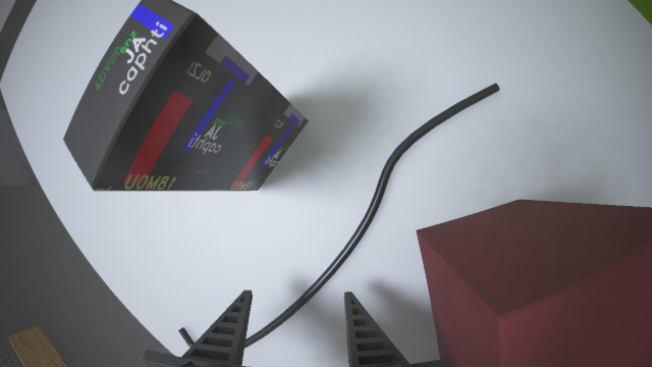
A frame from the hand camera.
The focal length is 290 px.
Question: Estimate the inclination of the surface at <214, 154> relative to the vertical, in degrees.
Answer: 0°

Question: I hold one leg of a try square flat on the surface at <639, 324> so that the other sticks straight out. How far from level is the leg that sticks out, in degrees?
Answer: 90°

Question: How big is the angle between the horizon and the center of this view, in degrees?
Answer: 80°

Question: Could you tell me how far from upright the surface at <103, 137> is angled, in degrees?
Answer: 90°

